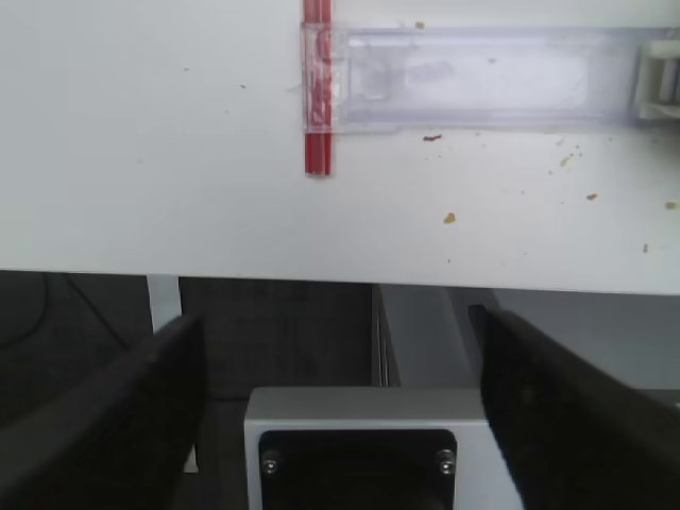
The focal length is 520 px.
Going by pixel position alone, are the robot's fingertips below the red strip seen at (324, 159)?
yes
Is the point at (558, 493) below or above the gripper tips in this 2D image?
below
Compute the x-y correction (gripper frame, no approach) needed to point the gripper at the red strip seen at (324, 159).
left: 0.007 metres, up: 0.021 metres
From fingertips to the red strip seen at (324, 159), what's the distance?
approx. 0.104 metres
